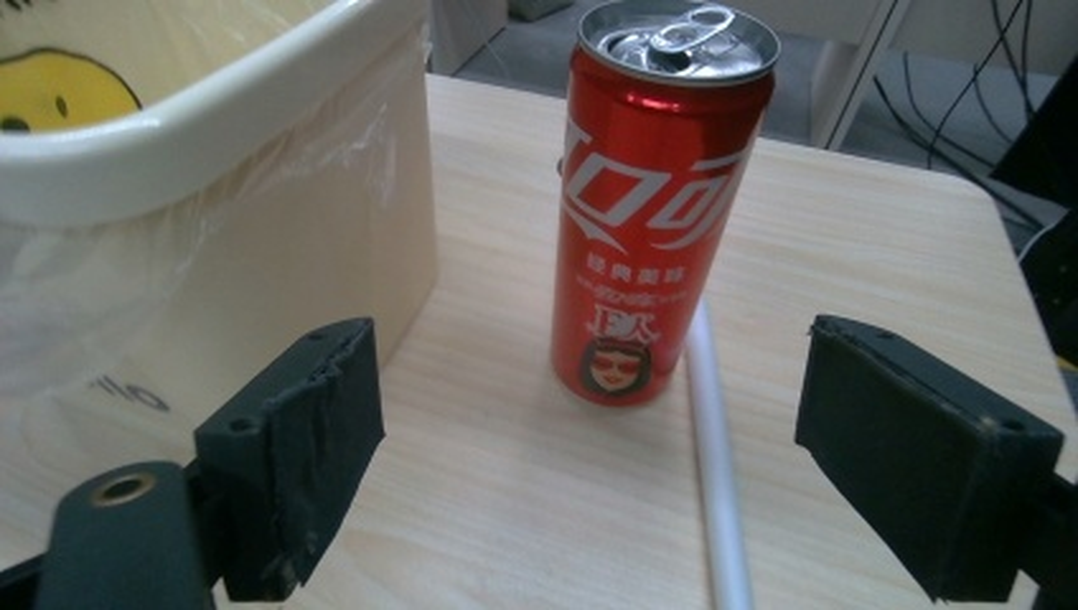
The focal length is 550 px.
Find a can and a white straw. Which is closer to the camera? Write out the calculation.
Can: at (659, 202), depth ≈ 15.7 cm
White straw: at (715, 458), depth ≈ 22.1 cm
Comparison: 15.7 < 22.1
Closer to the camera: can
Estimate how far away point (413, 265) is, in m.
0.250
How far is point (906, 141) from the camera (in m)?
1.652
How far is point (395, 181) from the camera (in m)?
0.211
